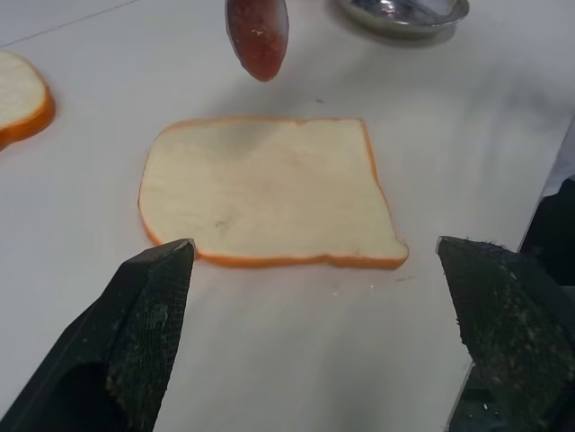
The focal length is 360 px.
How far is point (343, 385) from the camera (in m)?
0.150
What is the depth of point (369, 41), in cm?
33.4
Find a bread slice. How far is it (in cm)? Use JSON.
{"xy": [269, 193], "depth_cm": 19.7}
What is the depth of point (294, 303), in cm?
17.0
